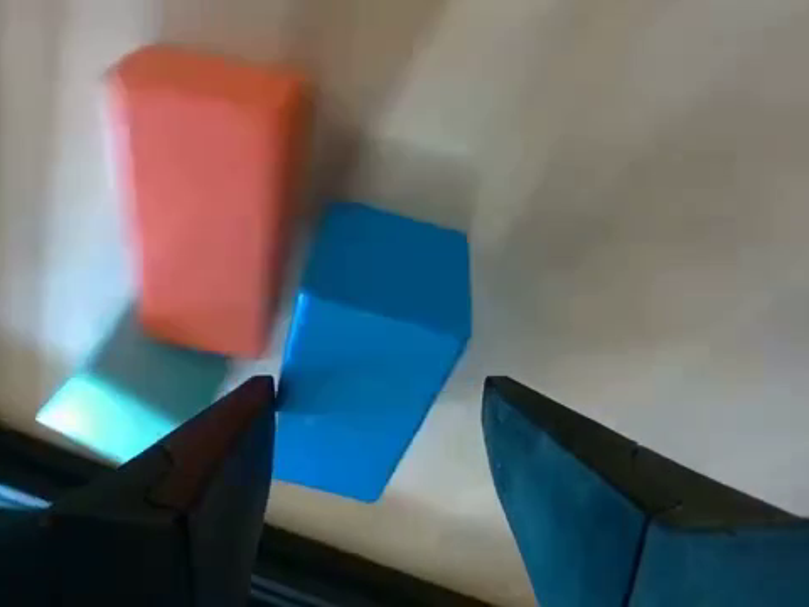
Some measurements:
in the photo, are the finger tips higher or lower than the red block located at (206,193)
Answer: lower
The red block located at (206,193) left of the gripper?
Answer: yep
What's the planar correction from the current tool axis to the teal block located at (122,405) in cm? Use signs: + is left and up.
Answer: [+5.8, -0.7]
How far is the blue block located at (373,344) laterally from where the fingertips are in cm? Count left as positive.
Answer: +0.3
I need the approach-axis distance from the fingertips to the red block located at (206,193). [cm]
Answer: 0.5
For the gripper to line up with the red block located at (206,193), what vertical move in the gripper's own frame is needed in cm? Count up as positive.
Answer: +4.1
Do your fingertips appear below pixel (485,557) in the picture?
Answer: nope
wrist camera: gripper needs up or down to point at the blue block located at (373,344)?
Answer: up
